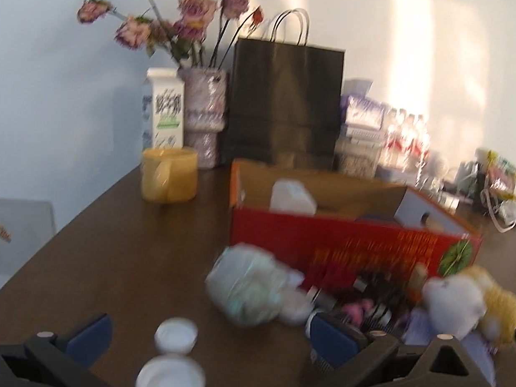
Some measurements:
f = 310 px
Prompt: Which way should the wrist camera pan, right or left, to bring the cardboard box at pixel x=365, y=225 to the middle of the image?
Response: right

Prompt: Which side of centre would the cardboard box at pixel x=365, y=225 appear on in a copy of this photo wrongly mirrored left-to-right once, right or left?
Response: left

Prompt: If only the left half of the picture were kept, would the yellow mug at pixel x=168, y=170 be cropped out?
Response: no

